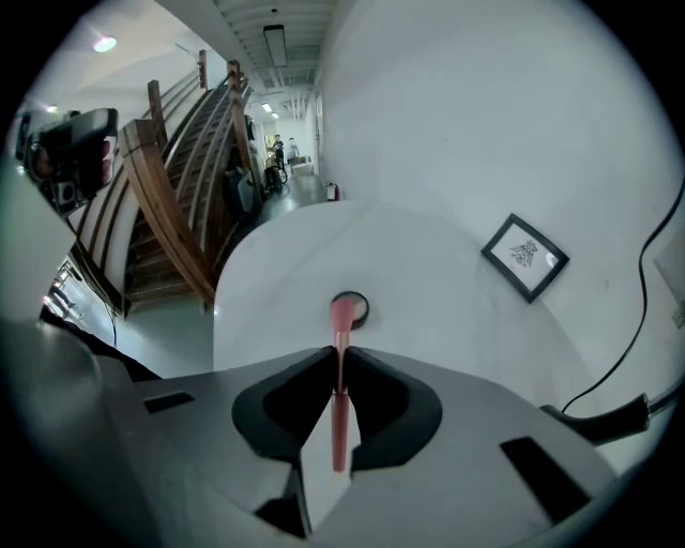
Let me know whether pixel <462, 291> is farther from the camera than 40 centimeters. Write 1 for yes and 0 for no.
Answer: 0
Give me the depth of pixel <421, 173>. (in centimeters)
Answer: I'd estimate 48.8 centimeters.
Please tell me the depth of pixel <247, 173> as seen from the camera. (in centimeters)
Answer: 186.9 centimeters.
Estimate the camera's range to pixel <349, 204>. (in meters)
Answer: I'd say 0.471 meters.
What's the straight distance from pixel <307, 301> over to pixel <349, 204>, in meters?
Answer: About 0.353 meters, straight-line.
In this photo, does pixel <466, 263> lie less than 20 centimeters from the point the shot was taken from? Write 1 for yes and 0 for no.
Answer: 0
